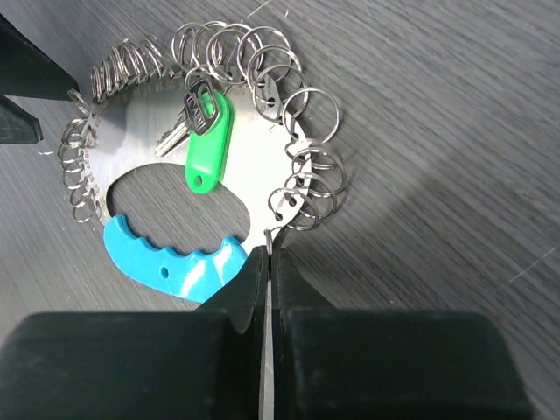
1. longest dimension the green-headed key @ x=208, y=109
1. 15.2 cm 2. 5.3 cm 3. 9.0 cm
2. 5.3 cm
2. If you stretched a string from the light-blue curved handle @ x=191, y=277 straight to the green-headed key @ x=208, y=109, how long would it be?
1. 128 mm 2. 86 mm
2. 86 mm
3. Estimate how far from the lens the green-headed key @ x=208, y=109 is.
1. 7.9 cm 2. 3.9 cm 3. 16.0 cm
3. 16.0 cm
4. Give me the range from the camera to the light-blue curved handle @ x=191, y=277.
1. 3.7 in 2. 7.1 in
2. 7.1 in
